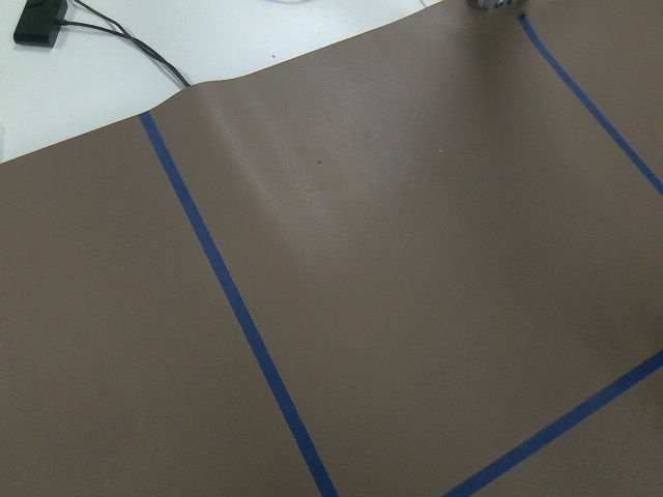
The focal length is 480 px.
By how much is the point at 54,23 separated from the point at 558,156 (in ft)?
1.99

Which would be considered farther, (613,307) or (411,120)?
(411,120)

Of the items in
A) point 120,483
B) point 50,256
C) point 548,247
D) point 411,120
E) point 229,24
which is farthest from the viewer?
point 229,24

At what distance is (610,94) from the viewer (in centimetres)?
49.3

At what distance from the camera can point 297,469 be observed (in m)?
0.34

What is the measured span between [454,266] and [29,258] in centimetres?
34.4

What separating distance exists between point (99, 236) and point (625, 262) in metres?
0.45

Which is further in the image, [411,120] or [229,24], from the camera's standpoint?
[229,24]

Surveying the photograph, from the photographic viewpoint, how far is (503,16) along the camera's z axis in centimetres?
51.9

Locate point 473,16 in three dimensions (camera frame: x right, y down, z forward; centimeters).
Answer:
(15.3, -25.2, 51.6)

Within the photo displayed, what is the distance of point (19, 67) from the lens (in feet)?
1.87

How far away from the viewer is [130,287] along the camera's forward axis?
37.8 cm

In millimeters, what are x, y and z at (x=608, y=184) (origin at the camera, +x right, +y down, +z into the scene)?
(260, -62, 451)

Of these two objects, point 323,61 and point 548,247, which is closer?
point 548,247

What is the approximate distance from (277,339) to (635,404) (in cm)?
28.6

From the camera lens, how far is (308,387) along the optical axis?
0.36m

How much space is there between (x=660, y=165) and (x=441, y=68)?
232 mm

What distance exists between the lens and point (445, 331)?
0.39 meters

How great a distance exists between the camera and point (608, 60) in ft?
1.68

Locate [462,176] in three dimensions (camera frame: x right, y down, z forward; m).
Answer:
(0.120, -0.068, 0.442)

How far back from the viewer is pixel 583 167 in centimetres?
45.6

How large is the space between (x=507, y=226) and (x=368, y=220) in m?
0.12

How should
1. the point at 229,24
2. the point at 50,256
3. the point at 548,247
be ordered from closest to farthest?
the point at 50,256
the point at 548,247
the point at 229,24
